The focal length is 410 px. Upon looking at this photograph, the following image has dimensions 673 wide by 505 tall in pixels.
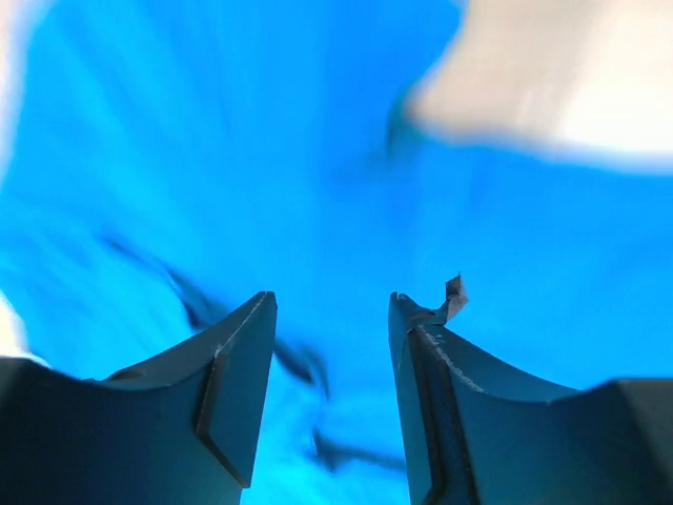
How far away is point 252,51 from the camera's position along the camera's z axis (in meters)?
0.185

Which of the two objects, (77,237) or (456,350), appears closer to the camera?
(456,350)

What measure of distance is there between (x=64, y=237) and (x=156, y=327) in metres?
0.080

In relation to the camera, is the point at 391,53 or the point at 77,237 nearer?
the point at 391,53

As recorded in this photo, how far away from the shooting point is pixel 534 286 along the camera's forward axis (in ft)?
0.624

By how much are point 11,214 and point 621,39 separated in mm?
335

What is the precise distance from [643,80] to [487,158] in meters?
0.061

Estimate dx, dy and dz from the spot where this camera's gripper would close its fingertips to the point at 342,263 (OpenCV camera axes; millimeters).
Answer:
(5, -12, 62)

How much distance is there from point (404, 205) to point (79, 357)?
253 mm

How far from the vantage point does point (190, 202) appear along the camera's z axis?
0.222 metres

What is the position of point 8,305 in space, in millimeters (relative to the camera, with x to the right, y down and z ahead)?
(-237, 39, 293)

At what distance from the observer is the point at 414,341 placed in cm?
10.8

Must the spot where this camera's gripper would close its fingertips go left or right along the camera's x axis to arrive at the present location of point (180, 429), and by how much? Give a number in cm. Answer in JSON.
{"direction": "left", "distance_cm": 2.1}

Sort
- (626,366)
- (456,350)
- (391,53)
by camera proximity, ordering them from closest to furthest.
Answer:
1. (456,350)
2. (391,53)
3. (626,366)

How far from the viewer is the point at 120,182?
229 millimetres

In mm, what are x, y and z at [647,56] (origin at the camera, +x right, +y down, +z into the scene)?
(115, -72, 151)

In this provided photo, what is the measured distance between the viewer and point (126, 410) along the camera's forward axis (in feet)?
0.156

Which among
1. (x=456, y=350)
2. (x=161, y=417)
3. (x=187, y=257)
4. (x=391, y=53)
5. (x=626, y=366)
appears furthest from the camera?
(x=187, y=257)

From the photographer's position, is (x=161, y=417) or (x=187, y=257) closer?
(x=161, y=417)

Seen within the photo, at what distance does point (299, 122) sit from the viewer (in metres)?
0.190

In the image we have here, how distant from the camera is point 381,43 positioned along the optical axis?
6.64 inches

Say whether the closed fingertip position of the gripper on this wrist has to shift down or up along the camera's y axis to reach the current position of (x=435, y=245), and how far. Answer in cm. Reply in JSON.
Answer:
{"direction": "up", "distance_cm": 2.1}

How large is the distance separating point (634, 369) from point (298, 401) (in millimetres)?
179

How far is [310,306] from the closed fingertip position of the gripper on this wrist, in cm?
7.8

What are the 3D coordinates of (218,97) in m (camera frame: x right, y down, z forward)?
(-0.057, -0.074, 0.196)

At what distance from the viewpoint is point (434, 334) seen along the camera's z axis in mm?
103

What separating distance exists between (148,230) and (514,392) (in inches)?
8.76
